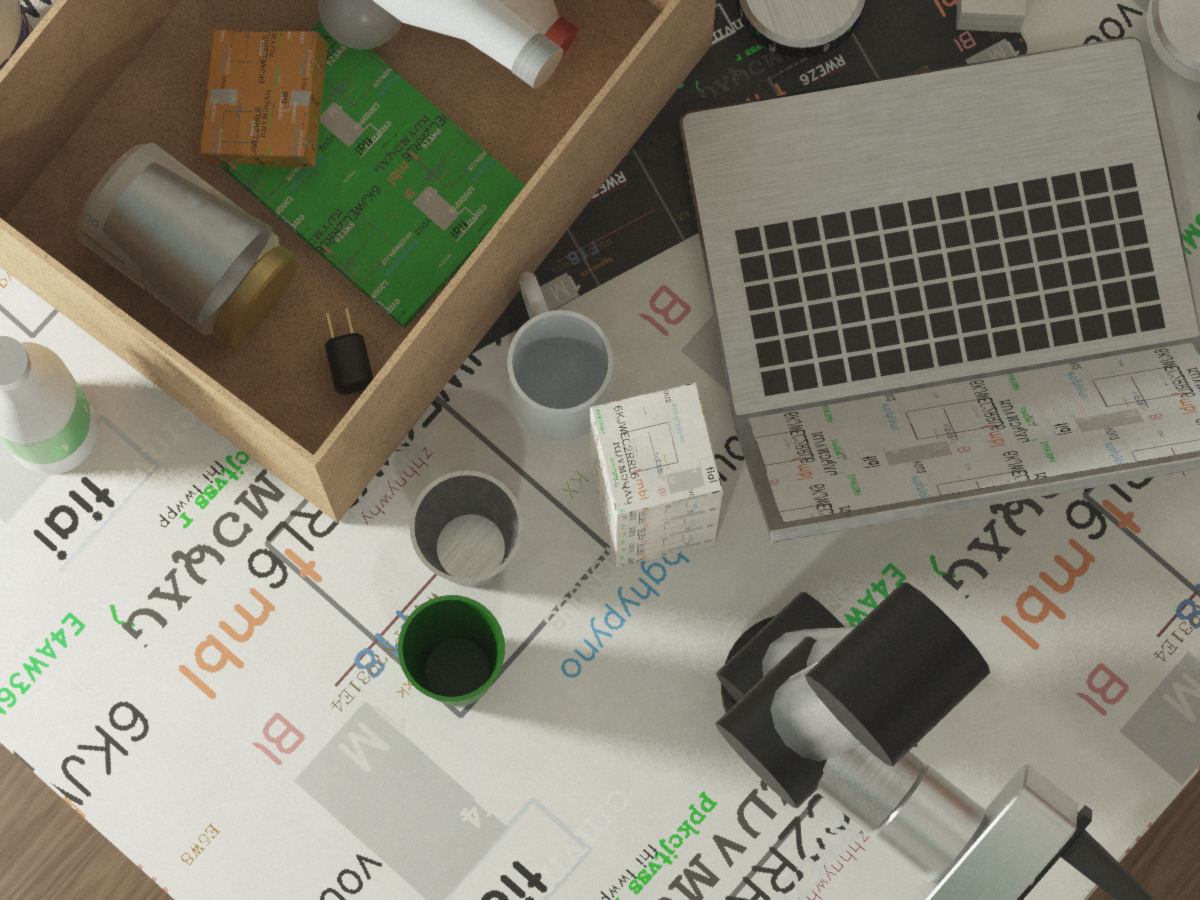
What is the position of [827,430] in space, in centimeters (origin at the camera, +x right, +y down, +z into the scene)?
(14.4, -1.2, 272.3)

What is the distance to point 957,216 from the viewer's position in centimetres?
279.0

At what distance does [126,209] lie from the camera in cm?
265.2

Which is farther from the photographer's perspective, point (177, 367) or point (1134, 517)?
point (1134, 517)

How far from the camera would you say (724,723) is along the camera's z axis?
2.473 m

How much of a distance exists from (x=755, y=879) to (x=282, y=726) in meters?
0.317

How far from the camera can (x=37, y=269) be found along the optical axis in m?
2.647

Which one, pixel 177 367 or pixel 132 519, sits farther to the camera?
pixel 132 519

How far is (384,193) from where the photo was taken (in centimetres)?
278.9

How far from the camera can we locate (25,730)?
2.749 meters

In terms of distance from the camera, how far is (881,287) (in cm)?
278.2

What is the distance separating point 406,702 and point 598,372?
24.7 cm

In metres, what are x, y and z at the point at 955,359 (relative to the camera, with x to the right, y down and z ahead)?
(0.229, -0.058, 2.774)

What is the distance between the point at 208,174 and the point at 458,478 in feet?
0.933

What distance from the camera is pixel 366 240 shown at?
278.4 centimetres

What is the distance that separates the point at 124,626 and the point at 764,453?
0.428 m
